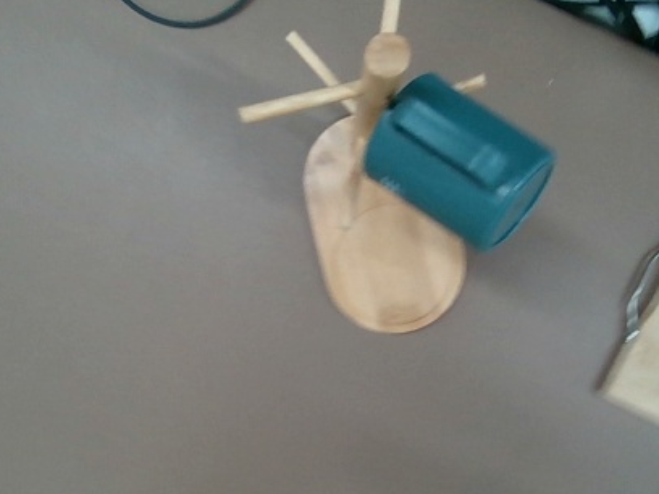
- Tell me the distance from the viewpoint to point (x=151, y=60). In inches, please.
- 25.0 in
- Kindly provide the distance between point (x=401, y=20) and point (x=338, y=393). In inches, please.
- 14.8 in
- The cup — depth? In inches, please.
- 14.8 in
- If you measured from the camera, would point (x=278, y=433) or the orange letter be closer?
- I can't see the orange letter here.
